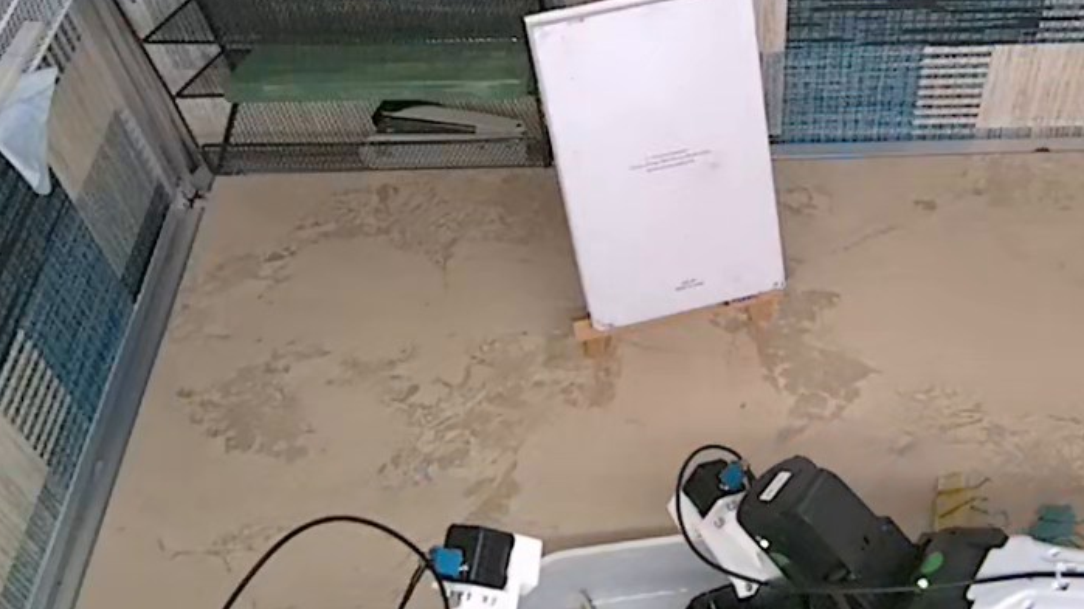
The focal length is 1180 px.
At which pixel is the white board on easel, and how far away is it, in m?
(669, 182), 0.959 m
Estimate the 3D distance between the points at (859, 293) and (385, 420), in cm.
45.0
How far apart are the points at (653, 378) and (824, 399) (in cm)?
15.3
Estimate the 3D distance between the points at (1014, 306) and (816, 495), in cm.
48.6
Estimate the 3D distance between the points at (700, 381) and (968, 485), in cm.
24.9
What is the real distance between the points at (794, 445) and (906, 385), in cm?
11.9
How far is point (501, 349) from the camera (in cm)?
108.1
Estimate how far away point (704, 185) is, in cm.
96.3
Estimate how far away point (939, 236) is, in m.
1.157
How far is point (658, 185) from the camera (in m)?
0.959
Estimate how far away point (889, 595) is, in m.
0.687
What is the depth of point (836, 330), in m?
1.100
